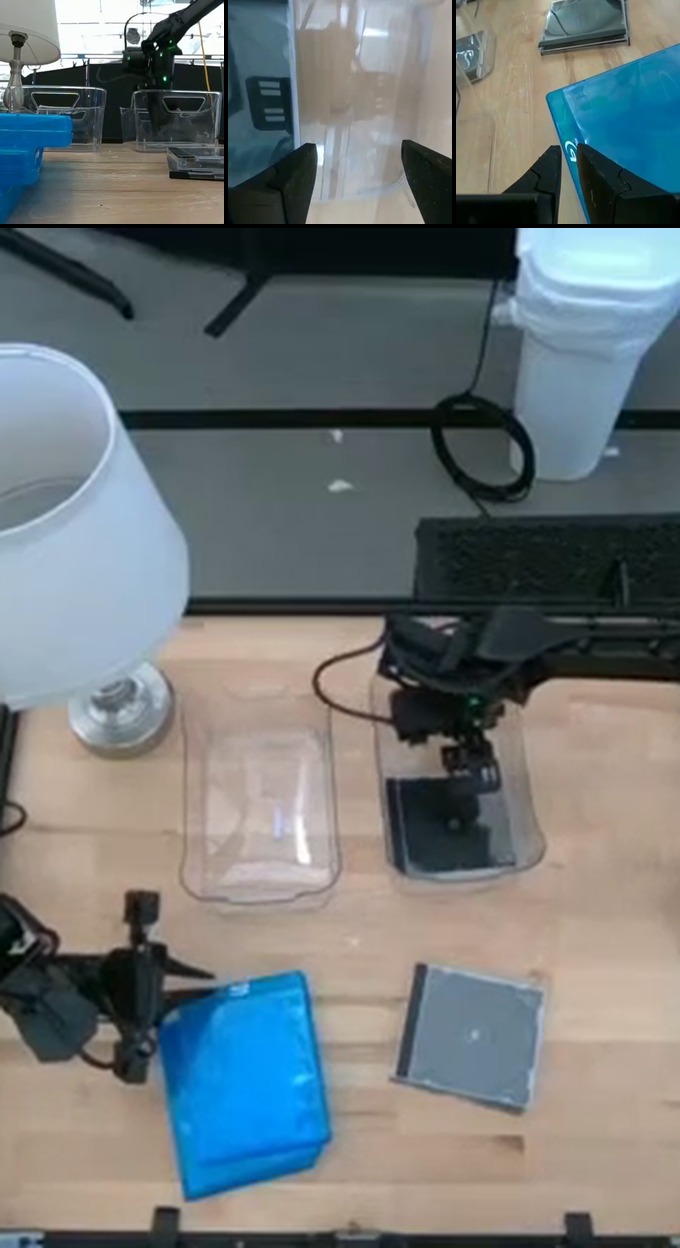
### Gripper aimed at the top blue case @ (565, 140), within 2.9 centimetres?
Yes.

### Determine the axial distance between the fingertips and the top blue case @ (565, 140). In cm, please. Round it. Digits only.
4

